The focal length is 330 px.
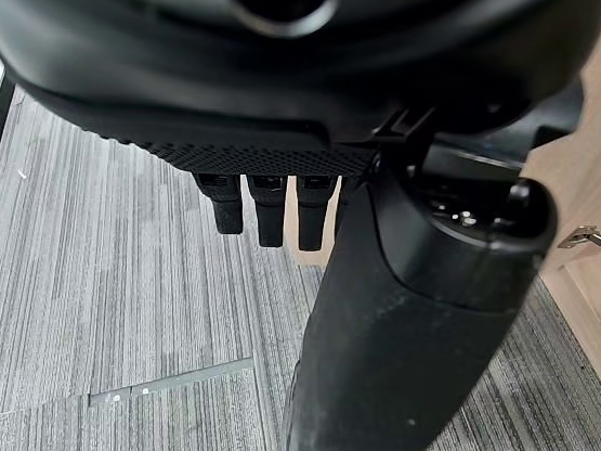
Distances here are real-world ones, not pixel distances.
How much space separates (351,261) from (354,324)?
0.044 ft

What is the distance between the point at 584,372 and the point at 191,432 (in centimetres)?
54.7

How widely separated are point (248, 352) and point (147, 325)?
0.195 m

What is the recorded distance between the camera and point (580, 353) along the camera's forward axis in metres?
0.441

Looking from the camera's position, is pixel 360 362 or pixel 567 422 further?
pixel 567 422

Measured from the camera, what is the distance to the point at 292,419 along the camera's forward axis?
96mm

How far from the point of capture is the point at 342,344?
0.240ft

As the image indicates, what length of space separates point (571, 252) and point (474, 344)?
1.559 ft

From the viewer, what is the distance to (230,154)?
0.246ft

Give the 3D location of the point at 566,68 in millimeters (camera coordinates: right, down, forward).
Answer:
(41, -24, 51)

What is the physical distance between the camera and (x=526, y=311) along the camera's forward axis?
18.93 inches

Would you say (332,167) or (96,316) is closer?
(332,167)

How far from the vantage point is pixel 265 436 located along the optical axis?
453 mm

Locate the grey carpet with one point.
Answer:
[80, 285]

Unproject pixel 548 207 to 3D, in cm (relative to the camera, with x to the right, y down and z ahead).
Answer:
(4.4, -0.3, 5.8)

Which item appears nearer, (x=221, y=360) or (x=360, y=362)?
(x=360, y=362)

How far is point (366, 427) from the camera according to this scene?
3.04 inches

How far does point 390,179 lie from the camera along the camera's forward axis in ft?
0.202
